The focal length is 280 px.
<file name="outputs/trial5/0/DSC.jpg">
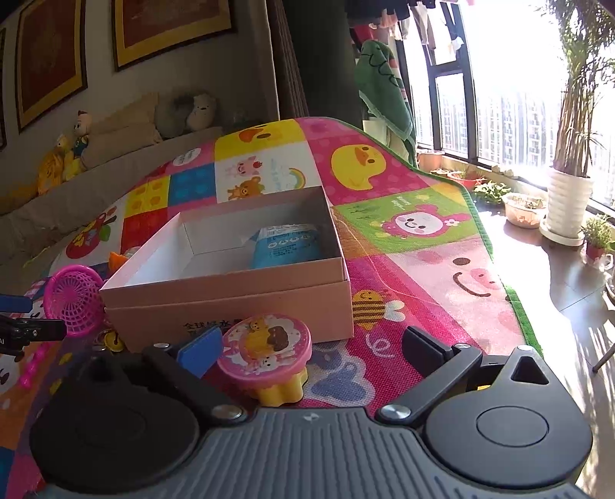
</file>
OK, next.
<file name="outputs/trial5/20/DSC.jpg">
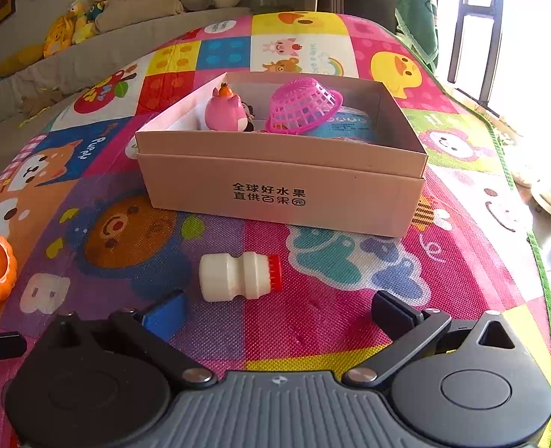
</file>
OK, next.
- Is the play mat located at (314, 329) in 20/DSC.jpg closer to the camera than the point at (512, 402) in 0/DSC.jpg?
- no
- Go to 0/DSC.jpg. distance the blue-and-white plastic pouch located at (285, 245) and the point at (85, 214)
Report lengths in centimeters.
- 144.3 centimetres
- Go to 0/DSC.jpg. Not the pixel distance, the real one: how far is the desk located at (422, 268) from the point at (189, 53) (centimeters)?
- 154.1 centimetres
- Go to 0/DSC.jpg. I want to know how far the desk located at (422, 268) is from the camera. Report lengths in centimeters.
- 28.8 centimetres
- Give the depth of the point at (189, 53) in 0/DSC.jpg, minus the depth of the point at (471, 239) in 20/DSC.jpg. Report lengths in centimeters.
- 91.1 centimetres
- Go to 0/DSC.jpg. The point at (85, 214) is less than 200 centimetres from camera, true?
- yes
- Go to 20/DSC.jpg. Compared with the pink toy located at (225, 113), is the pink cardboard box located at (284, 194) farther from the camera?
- no
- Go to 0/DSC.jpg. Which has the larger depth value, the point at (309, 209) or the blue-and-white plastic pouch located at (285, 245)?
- the point at (309, 209)
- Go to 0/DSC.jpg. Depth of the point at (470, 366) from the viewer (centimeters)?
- 7.3 centimetres
